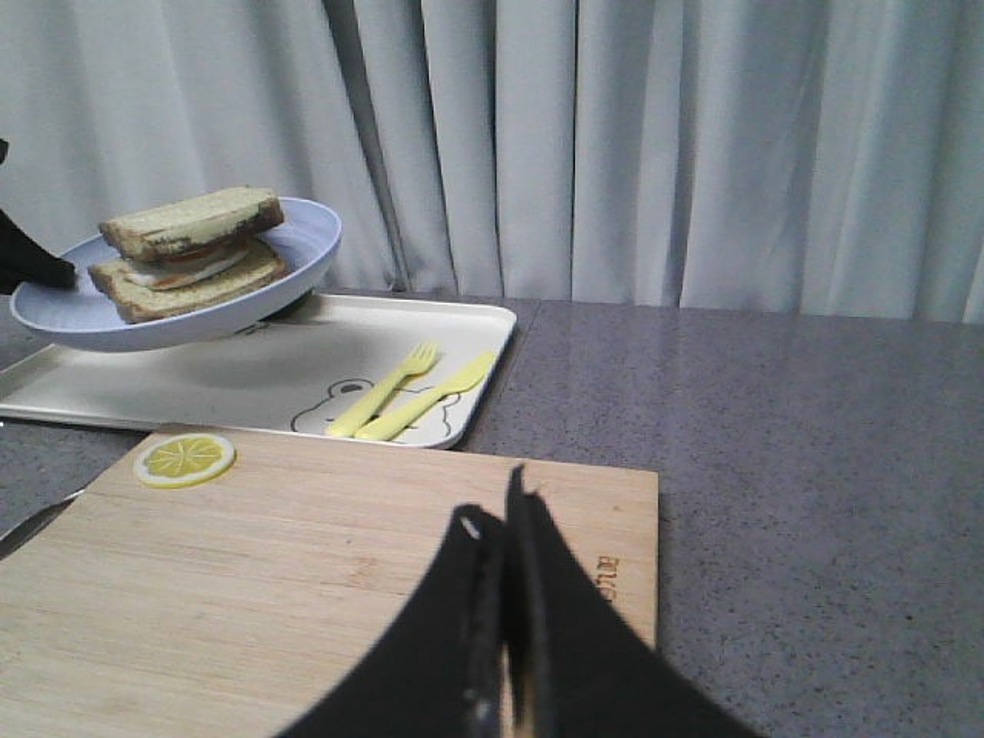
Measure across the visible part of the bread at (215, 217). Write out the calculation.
Physical size ≈ 12.2 cm
Edge pixels: (111, 245), (279, 201)
Size in pixels = √((279 − 111)² + (245 − 201)²) = 174 px
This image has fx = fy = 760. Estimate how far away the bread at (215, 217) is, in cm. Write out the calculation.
Depth = focal length × physical size ÷ size in pixels = 760 × 12.2 ÷ 174 = 53.3 cm
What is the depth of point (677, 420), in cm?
54.4
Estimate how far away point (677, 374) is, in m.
0.614
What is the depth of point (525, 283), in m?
0.784
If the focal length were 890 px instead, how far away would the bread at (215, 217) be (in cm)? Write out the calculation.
Depth = focal length × physical size ÷ size in pixels = 890 × 12.2 ÷ 174 = 62.4 cm
